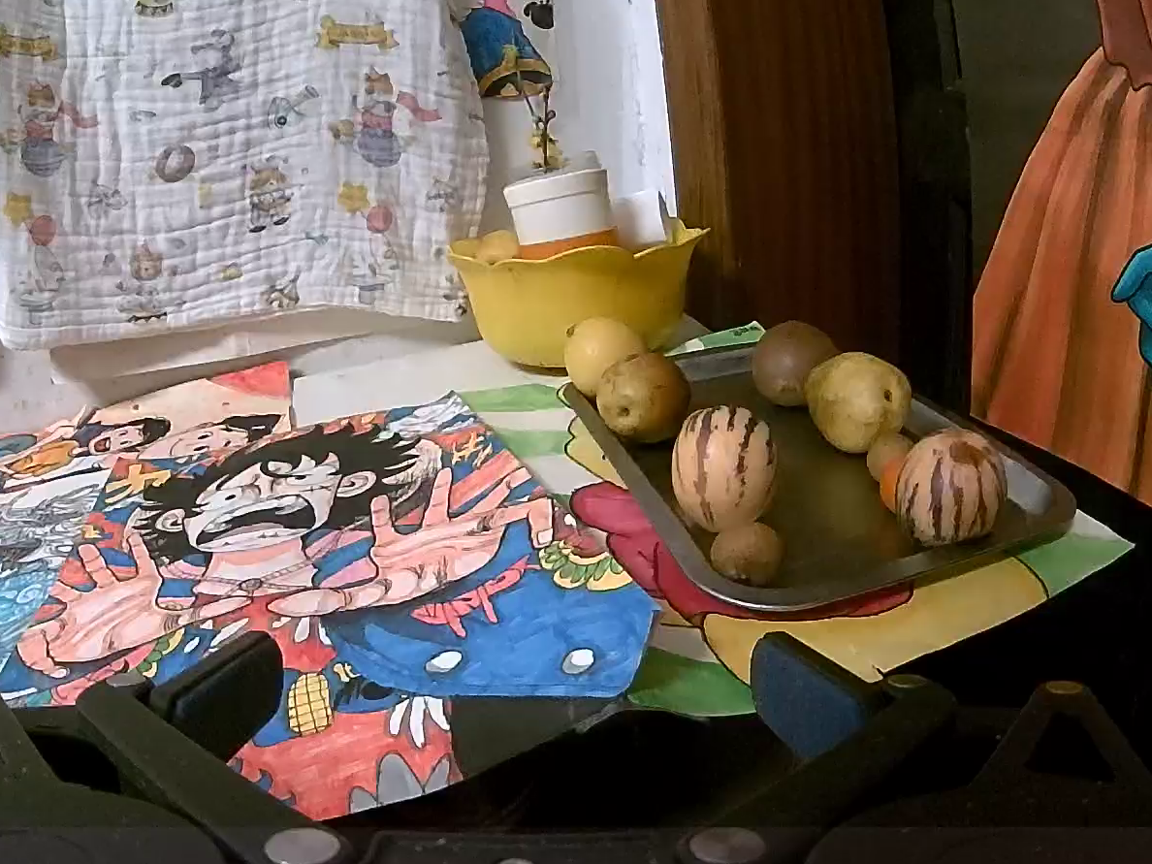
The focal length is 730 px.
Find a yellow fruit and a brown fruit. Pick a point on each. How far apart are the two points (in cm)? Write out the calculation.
Yellow fruit: at (596, 339), depth ≈ 45.6 cm
Brown fruit: at (790, 349), depth ≈ 42.5 cm
Gap across the image ≈ 12.0 cm
Depth gap = 45.6 - 42.5 = 3.1 cm
Distance = √(gap across the image² + depth gap²) = √(12.0² + 3.1²) = 12.4 cm
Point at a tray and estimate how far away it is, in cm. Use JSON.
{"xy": [845, 550], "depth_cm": 28.7}
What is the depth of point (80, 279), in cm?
52.4
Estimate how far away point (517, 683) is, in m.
0.218
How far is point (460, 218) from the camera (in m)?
0.616
